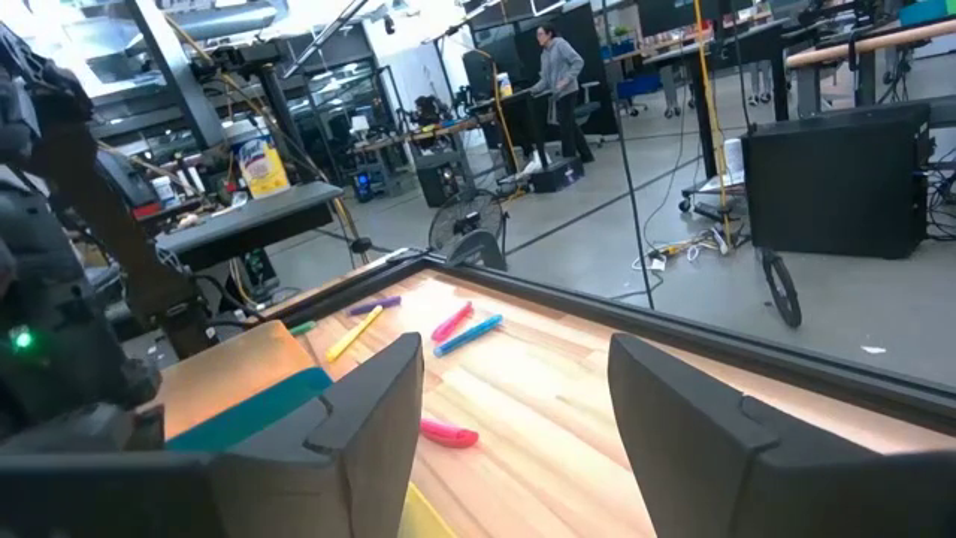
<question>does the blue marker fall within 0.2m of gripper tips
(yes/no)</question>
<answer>No.</answer>
